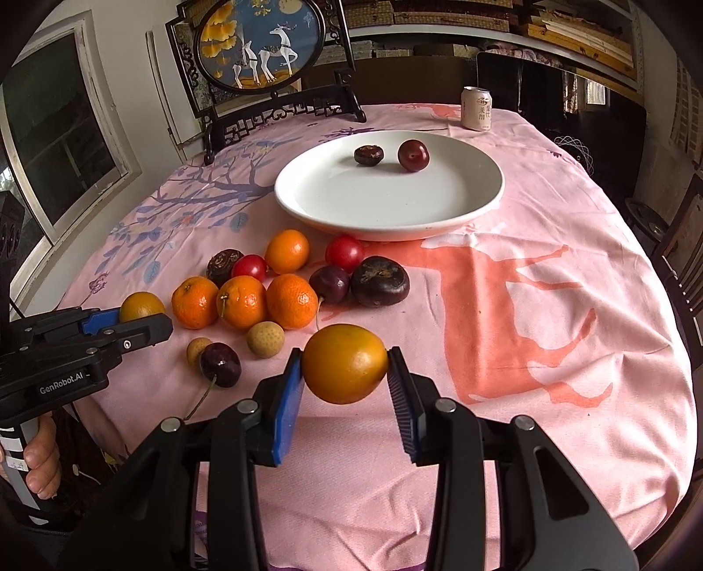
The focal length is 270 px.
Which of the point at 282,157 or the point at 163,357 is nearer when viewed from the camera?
the point at 163,357

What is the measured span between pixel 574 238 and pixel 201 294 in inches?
13.63

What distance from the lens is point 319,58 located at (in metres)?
0.97

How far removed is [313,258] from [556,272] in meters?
0.22

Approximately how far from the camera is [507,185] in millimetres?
273

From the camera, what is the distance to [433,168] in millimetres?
309

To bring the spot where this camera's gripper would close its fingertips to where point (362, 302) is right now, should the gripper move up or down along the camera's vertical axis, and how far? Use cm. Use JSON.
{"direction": "up", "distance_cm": 2.6}

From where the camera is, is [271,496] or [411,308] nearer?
[271,496]

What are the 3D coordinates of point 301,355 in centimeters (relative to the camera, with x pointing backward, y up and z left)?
(-11.8, -3.1, 2.1)

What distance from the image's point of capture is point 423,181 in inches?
11.44

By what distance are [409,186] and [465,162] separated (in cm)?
8.6

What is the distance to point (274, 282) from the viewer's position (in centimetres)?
18.4

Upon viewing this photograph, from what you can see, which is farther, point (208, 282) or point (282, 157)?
point (282, 157)

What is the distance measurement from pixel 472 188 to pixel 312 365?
0.846ft

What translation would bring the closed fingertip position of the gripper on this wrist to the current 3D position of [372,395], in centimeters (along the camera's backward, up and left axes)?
(-2.0, -2.8, -1.3)

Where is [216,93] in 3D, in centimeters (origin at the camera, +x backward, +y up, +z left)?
(-121.6, 120.9, 82.3)

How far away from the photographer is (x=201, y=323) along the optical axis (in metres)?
0.19

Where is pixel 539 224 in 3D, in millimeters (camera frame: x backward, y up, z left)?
(-220, 64, -195)

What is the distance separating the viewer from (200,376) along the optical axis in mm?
170

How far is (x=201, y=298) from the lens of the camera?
7.34 inches

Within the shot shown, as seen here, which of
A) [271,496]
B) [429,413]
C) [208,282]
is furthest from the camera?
[208,282]

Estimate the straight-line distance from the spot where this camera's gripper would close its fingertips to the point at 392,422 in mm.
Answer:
42

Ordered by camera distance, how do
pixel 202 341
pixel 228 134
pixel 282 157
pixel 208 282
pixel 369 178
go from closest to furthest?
pixel 202 341, pixel 208 282, pixel 369 178, pixel 282 157, pixel 228 134

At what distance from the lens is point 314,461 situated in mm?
120

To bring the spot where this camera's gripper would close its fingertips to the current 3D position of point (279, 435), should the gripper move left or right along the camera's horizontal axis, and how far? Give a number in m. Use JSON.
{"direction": "left", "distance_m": 0.021}

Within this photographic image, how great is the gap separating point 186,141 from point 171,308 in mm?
1541

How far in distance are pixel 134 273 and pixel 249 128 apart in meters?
0.47
